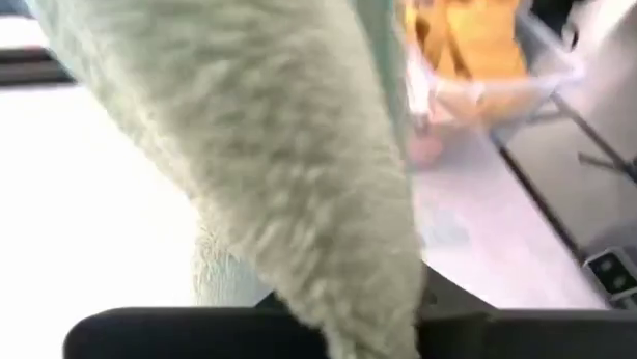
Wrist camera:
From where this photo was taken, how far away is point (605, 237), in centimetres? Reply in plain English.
Looking through the camera, point (605, 237) is about 40.3 centimeters away.
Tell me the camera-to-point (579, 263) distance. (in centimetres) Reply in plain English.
Relative to the camera, point (579, 263) sits at a depth of 37.9 centimeters.
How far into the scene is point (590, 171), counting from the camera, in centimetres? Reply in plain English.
Seen from the camera, point (590, 171) lies at a depth of 47.3 centimeters.
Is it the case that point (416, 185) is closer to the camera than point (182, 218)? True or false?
false
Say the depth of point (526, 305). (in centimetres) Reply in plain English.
In camera coordinates, point (526, 305) has a depth of 34.8 centimeters.
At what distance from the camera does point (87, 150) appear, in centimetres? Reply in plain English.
The depth of point (87, 150) is 41.6 centimeters.
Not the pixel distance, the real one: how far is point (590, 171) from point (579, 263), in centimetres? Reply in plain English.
The direct distance between point (590, 171) and point (579, 263) works out to 16.9 centimeters.
